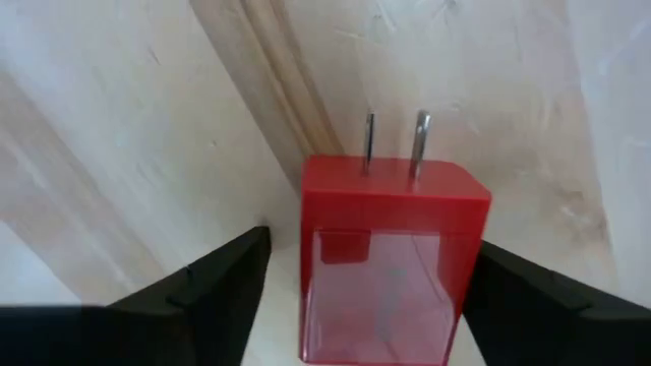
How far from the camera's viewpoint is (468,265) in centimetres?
8.2

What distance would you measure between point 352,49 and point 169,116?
5.6cm

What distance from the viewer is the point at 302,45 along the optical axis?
0.089m

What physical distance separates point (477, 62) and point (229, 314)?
0.092m

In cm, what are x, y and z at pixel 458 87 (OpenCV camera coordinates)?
(3.8, -2.8, 9.4)

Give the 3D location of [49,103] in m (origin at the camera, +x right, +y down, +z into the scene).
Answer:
(-0.079, -0.023, 0.093)

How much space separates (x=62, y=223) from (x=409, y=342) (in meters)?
0.115

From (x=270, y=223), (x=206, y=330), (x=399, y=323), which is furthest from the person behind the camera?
(x=270, y=223)

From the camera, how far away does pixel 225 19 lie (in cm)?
8.6

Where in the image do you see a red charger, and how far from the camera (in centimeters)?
(392, 265), 8.1 centimeters

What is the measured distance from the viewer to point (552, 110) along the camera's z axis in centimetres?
9.6

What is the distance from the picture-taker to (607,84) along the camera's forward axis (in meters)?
0.094

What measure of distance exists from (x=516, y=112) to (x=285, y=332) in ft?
0.361

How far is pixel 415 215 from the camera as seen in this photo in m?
0.076

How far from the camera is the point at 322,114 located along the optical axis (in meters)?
0.096

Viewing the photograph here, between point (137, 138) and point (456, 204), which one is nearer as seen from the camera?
point (456, 204)

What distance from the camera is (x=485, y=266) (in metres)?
0.082
